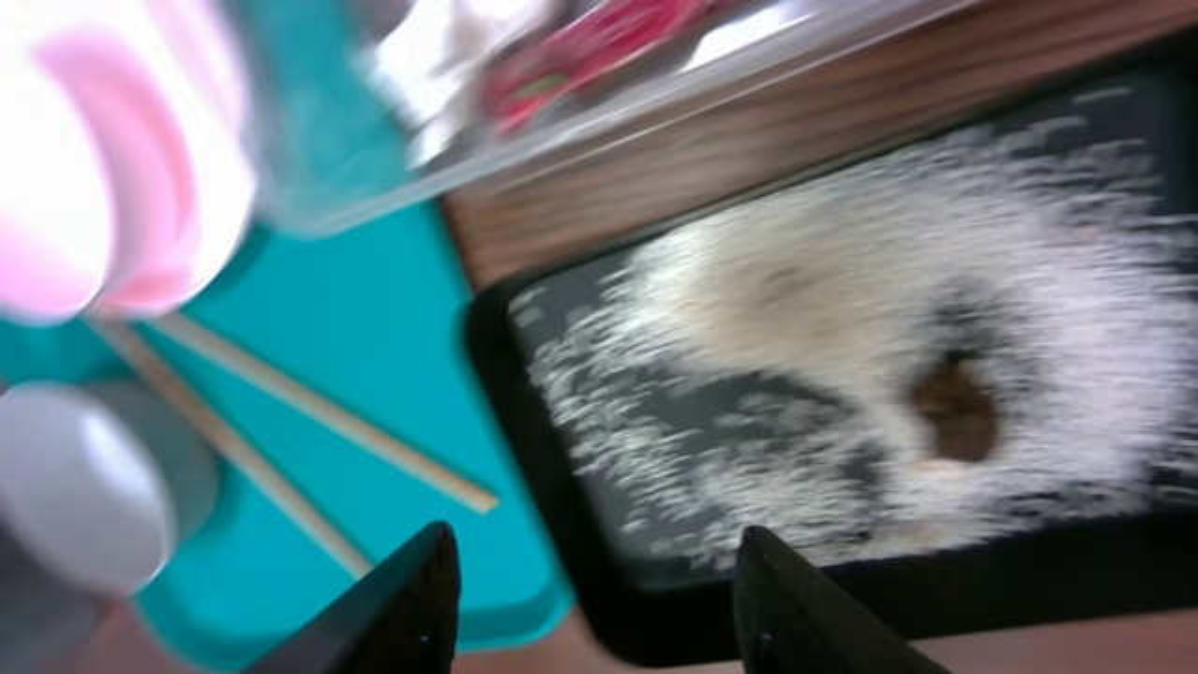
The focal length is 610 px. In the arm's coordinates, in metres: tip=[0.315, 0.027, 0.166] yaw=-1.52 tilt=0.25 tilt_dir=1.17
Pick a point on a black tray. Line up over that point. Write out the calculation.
Black tray: pixel (1109, 568)
Going straight down, the gripper lands at: (687, 291)
Gap right in the picture ≈ 0.170 m
Gap up in the picture ≈ -0.098 m
Picture right, in the arm's axes = (cos(yaw), sin(yaw)) = (cos(-1.52), sin(-1.52)) = (0.051, -0.999)
Picture up, in the arm's axes = (-sin(yaw), cos(yaw)) = (0.999, 0.051)
Move = gap right * picture right + gap up * picture up = 0.170 * (0.051, -0.999) + (-0.098) * (0.999, 0.051) = (-0.089, -0.175) m
Target = tip + move = (0.315, 0.027) + (-0.089, -0.175) = (0.226, -0.148) m
Distance to move = sqrt((-0.089)^2 + (-0.175)^2) = 0.196 m
Lined up before moving (within 0.02 m)? 0.196 >= 0.02, so no
